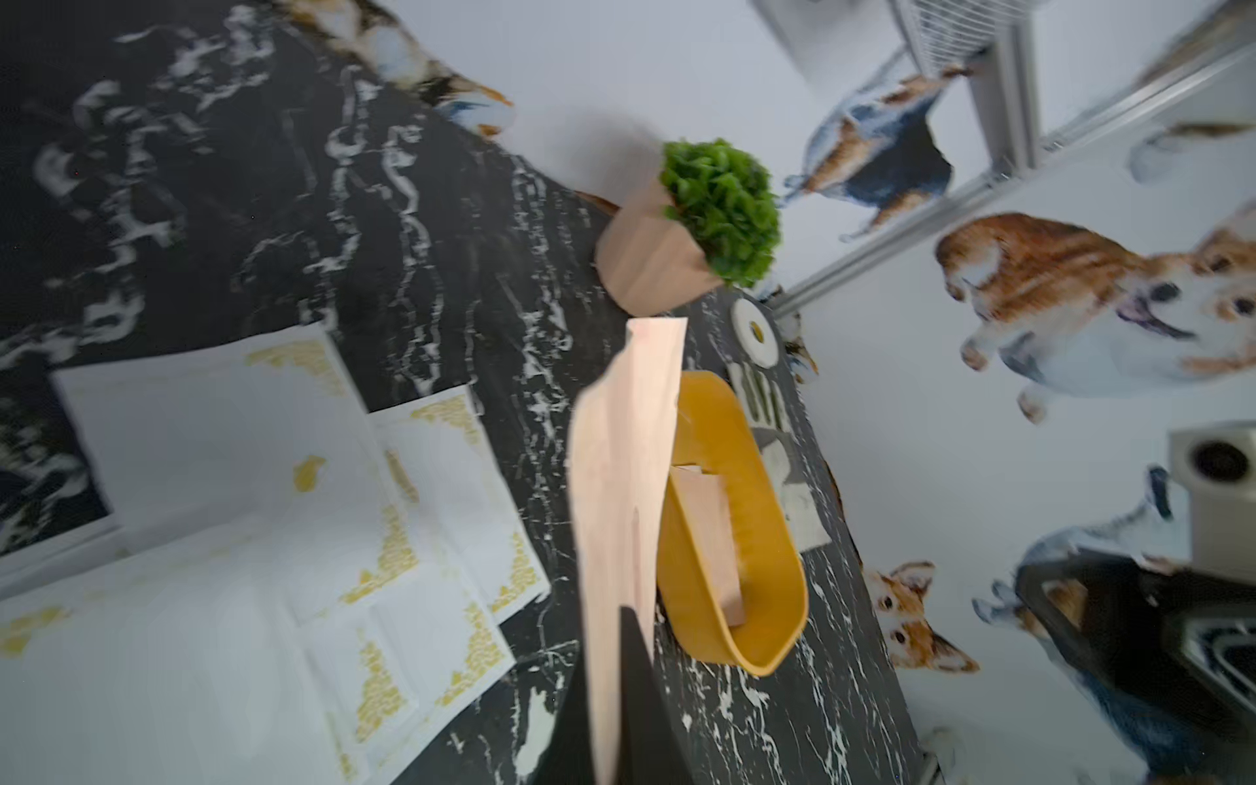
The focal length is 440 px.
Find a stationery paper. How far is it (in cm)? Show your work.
Location: (438, 451)
Opposite edges: (417, 399), (507, 617)
Size in the image = sqrt((507 - 417)^2 + (617 - 399)^2) = 236 px
Actual size ≈ 14.2 cm
Distance from the camera = focal length * actual size / size in the image = 440 * 14.2 / 236 = 26.5 cm
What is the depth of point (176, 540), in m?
0.19
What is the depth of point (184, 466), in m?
0.20
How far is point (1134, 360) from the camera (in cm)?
56.1
